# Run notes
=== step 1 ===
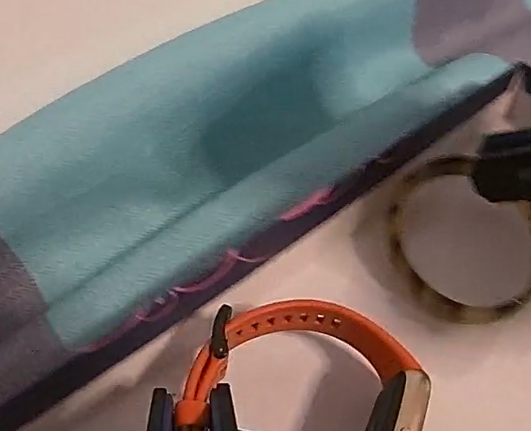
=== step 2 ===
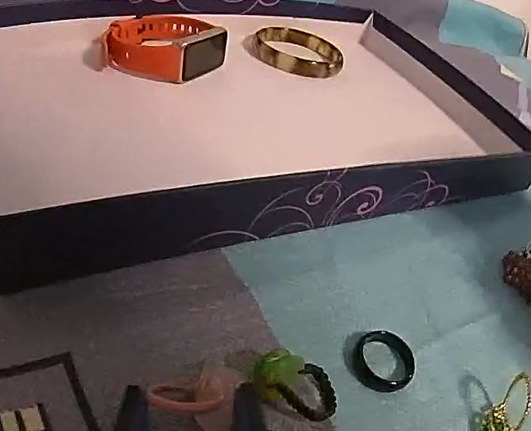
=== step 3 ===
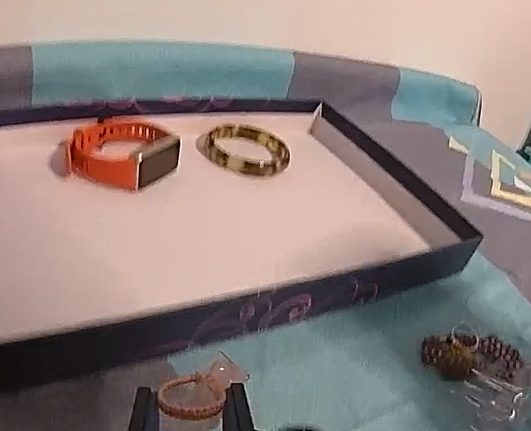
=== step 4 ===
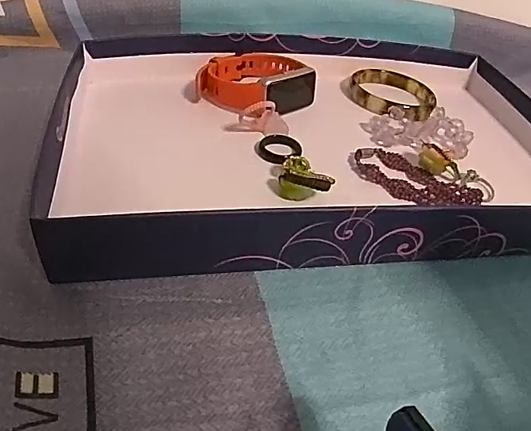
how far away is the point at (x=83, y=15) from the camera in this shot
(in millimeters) 343 mm
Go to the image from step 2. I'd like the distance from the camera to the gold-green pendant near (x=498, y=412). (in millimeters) 146 mm
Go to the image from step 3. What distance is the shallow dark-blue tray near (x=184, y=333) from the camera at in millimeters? 186 mm
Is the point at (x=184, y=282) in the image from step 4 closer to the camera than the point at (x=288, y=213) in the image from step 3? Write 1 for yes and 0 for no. 1
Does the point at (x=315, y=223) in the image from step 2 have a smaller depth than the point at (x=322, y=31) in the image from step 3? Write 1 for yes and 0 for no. 1
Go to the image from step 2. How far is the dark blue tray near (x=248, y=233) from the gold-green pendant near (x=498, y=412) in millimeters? 110 mm
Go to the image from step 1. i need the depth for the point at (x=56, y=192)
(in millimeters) 174 mm
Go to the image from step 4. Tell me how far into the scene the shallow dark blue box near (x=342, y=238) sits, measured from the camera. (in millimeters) 184 mm
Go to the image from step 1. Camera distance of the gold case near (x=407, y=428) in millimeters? 106 mm
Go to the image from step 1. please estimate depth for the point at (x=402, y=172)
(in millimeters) 173 mm
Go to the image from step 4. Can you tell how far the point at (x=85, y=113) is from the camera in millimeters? 266 mm
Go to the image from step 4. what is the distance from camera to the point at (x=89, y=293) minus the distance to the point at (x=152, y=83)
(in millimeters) -131 mm
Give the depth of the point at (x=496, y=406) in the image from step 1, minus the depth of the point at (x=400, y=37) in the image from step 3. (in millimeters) -432 mm
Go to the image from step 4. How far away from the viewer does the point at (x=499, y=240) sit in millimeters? 205 mm
